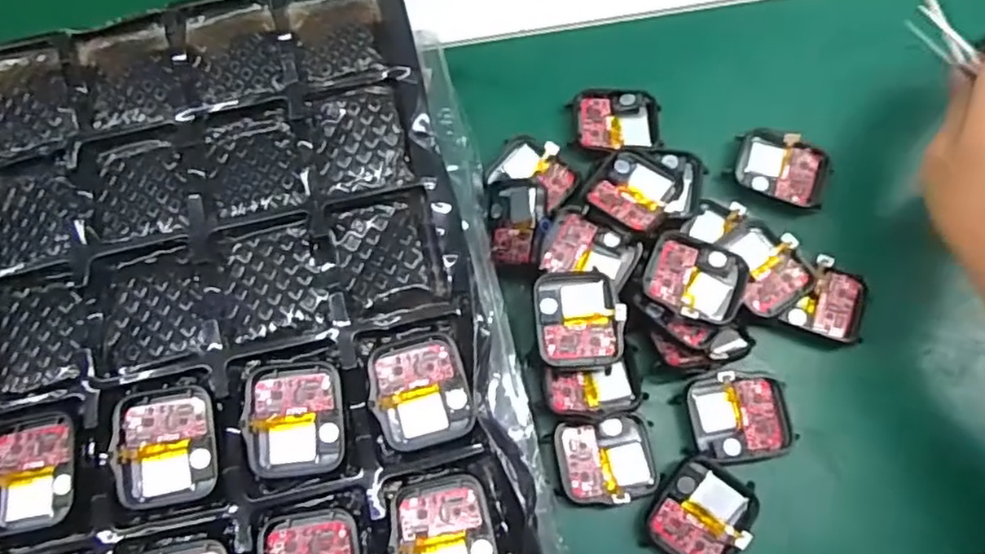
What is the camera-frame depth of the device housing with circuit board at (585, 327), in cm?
28.7
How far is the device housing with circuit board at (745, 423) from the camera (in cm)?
28.6
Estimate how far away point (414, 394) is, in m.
0.249
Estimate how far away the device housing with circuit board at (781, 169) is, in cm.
32.2
